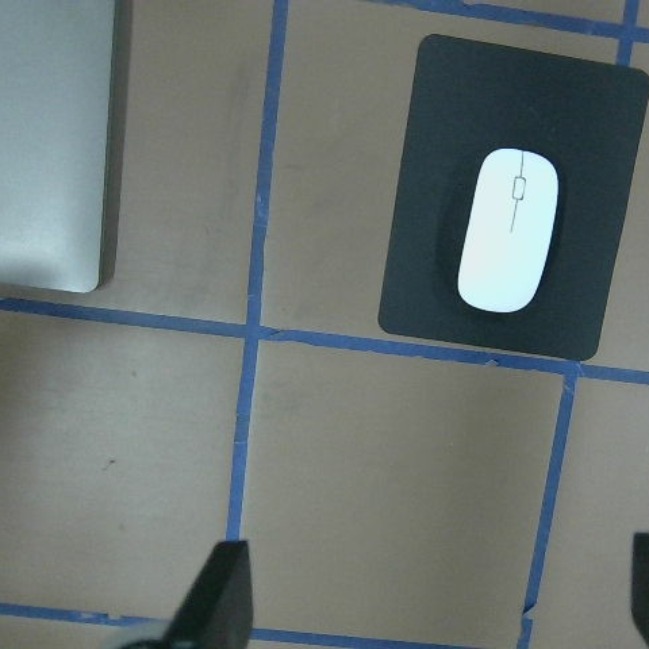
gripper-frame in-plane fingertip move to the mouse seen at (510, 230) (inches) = 2.7 to the right, 3.6 up
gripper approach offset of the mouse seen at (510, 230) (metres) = 0.283
